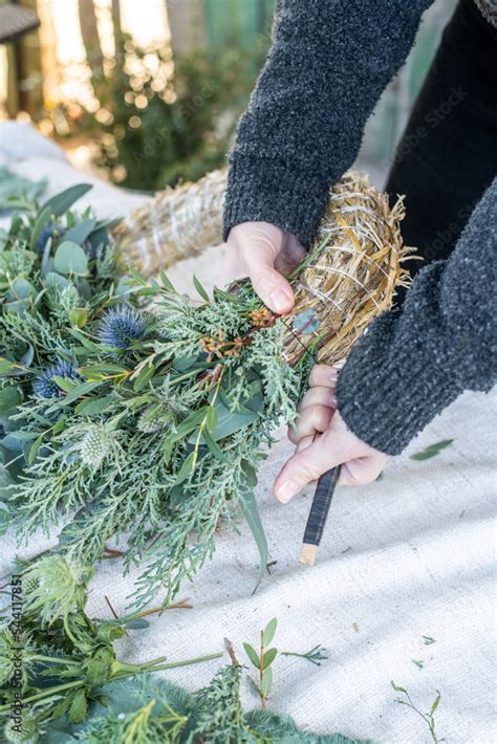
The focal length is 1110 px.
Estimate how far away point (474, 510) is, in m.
0.891
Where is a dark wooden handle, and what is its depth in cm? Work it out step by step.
Location: (319, 511)
Endpoints: (305, 562), (333, 467)
Apparent size = sqrt((333 - 305)^2 + (562 - 467)^2) = 99 px
True size ≈ 7.0 cm
Distance = focal length * true size / apparent size = 1110 * 7.0 / 99 = 78.5 cm
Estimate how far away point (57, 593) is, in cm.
70.8
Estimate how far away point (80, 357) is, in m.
0.838
